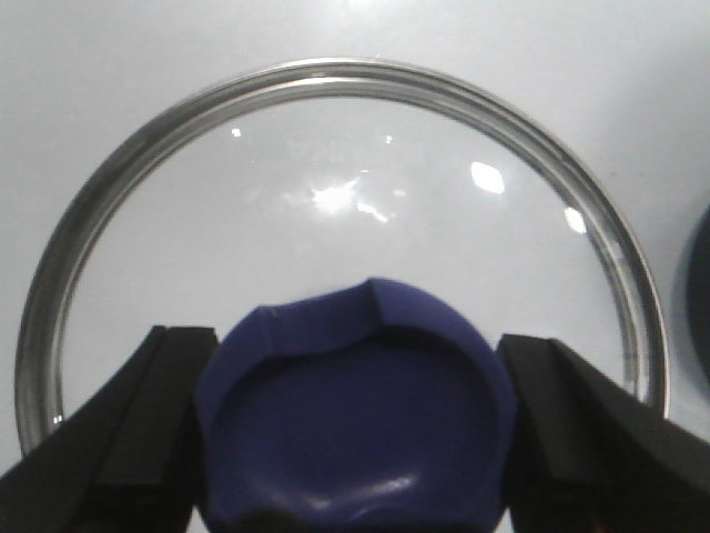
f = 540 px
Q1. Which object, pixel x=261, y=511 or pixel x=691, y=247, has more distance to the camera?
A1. Pixel x=691, y=247

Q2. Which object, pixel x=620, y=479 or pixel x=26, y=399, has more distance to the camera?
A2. Pixel x=26, y=399

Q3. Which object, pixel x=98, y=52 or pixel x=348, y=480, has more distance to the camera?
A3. Pixel x=98, y=52

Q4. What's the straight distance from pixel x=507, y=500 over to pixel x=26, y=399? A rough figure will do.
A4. 14 cm

